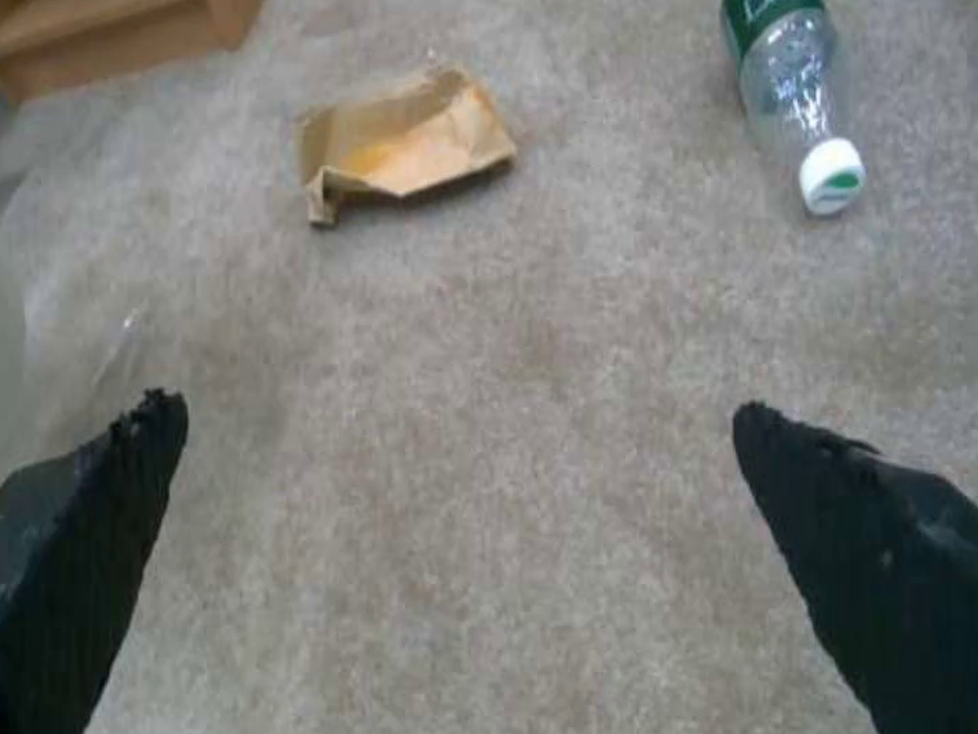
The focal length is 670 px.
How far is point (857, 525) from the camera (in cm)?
9.2
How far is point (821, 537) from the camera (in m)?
0.10
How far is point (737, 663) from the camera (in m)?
0.31
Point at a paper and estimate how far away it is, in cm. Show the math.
Pixel: (434, 131)
Edges: (302, 175), (493, 107)
Size in the image = √((493 − 302)² + (175 − 107)²) = 203 px
Real size ≈ 16.0 cm
Distance = focal length × real size / size in the image = 670 × 16.0 / 203 = 52.8 cm
